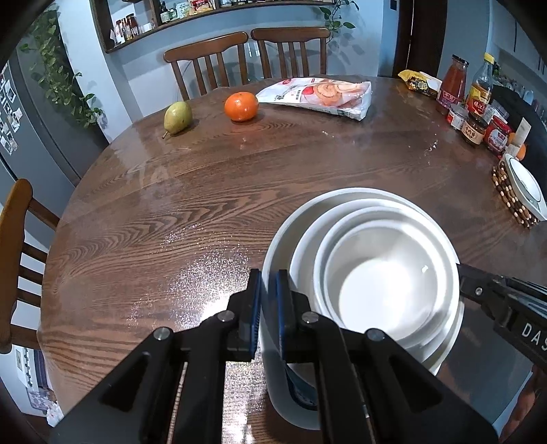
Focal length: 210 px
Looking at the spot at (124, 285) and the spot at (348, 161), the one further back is the spot at (348, 161).
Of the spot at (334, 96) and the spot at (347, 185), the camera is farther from the spot at (334, 96).
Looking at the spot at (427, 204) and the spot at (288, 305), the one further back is the spot at (427, 204).
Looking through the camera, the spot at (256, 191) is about 25 cm away.
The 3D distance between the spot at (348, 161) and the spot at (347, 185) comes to 5 cm.
